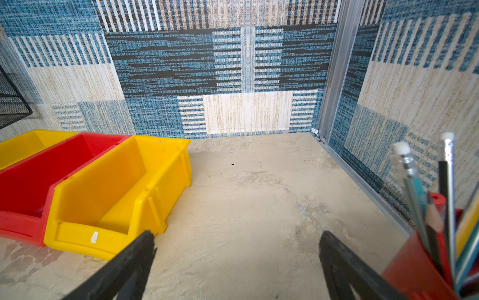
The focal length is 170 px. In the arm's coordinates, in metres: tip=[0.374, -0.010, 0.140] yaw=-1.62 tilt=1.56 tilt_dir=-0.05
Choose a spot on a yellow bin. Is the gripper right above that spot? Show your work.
Yellow bin: pixel (115, 200)
Spot straight below the gripper: below the picture
Error right in the picture: about -0.201 m
Error up in the picture: about 0.152 m
Picture right, in the arm's axes = (cos(yaw), sin(yaw)) = (cos(-1.62), sin(-1.62)) = (-0.049, -0.999)
Picture up, in the arm's axes = (-sin(yaw), cos(yaw)) = (0.999, -0.049)
Move = error right * picture right + error up * picture up = -0.201 * (-0.049, -0.999) + 0.152 * (0.999, -0.049) = (0.162, 0.193) m
Target = tip + move = (0.374, -0.010) + (0.162, 0.193) = (0.536, 0.183) m
Length of the move = sqrt(0.162^2 + 0.193^2) = 0.252 m
Lined up (within 0.02 m)? 0.252 >= 0.02, so no
